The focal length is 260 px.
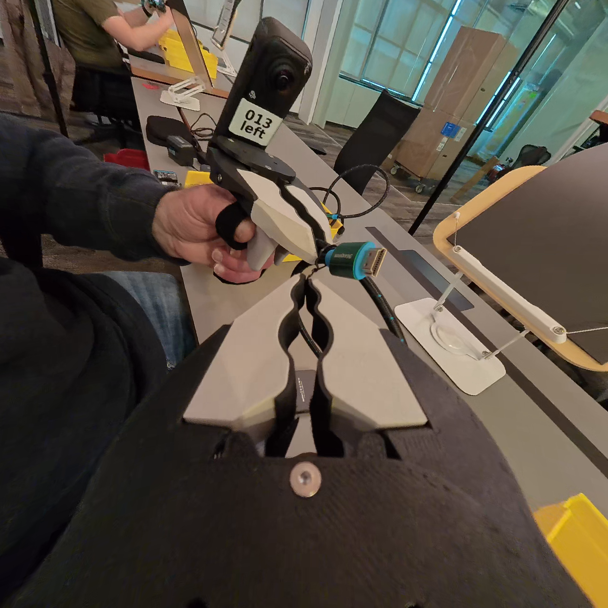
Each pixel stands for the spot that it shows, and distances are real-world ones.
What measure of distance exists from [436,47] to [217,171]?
6834mm

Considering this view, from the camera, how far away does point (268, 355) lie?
8.3 centimetres

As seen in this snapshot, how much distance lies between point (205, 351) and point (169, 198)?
8.86 inches

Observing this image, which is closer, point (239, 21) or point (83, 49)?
point (83, 49)

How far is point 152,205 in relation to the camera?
267 mm

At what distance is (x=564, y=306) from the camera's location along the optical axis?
0.380 meters

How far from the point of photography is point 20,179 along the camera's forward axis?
0.931 feet

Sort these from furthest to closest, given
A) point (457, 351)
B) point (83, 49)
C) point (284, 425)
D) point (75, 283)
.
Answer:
point (83, 49)
point (457, 351)
point (75, 283)
point (284, 425)

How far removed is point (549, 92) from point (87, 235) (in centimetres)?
611.5

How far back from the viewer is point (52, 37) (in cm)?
114.9

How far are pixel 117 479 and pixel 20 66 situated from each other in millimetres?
2404

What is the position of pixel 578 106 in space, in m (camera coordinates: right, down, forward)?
(3.760, -2.698, 3.491)

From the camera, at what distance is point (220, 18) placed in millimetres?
1825

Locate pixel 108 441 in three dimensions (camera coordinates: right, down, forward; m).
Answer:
(-0.186, 0.131, 0.242)

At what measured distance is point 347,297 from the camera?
563 mm

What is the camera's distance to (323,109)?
184.44 inches

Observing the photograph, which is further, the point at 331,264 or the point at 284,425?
the point at 331,264

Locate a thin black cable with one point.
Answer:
[307, 335]
